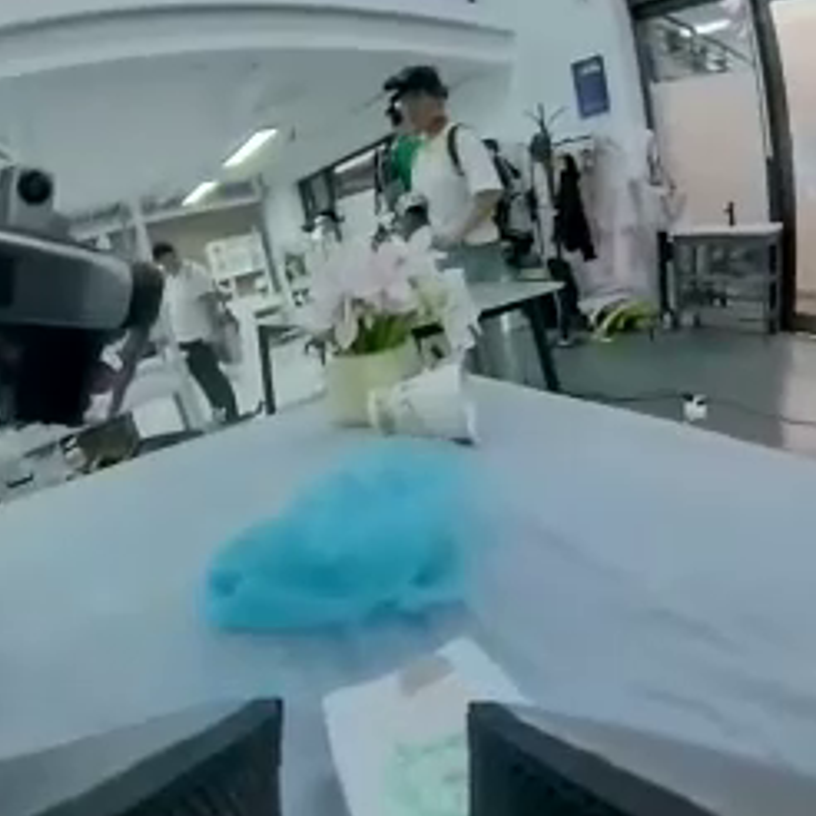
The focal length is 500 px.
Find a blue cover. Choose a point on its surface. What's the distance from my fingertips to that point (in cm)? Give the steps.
Where the fingertips would meet: at (329, 692), depth ≈ 10.7 cm
Blue cover: at (343, 539), depth ≈ 25.5 cm
Ahead = object depth - fingertip depth = 25.5 - 10.7 = 14.8 cm
Right of the fingertips ≈ -0.2 cm
Down from the fingertips ≈ -1.1 cm
Straight-line distance = √(ahead² + right² + down²) = √(14.8² + (-0.2)² + (-1.1)²) = 14.8 cm
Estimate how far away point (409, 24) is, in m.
3.028
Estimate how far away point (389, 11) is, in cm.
286.8
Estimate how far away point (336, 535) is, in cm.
25.7
